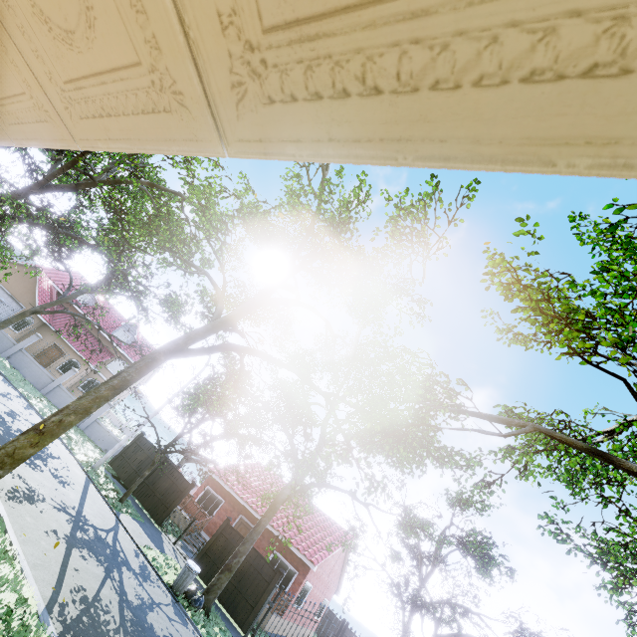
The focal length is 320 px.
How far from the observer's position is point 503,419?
7754 mm

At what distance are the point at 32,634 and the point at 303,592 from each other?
61.8ft

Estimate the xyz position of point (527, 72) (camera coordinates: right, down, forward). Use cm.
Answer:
(26, -31, 40)

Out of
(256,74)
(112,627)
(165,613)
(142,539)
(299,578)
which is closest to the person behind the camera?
(256,74)

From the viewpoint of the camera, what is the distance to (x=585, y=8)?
0.35 m

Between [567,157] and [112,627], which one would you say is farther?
[112,627]

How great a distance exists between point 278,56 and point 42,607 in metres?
9.46

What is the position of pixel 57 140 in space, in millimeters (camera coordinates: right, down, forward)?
(-1207, -821, 1472)

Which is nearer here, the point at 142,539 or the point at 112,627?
the point at 112,627

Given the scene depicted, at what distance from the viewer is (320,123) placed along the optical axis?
0.62 meters

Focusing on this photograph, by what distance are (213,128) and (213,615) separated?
17.3 meters

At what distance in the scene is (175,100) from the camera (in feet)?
2.71

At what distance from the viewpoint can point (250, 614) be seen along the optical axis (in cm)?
1384

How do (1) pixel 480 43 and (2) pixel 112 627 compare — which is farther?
(2) pixel 112 627

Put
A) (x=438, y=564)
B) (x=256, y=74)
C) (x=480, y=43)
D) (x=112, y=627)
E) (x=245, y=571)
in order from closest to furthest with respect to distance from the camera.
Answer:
(x=480, y=43), (x=256, y=74), (x=112, y=627), (x=245, y=571), (x=438, y=564)

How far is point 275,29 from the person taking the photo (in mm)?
560

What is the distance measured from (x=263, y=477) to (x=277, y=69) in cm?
2985

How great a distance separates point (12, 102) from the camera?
1.50m

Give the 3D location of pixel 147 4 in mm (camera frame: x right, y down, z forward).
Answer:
(-370, -680, 689)

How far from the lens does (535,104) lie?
0.42m

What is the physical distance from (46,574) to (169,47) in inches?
402

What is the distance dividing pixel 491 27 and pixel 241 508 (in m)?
26.5

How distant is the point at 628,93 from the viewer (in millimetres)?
366
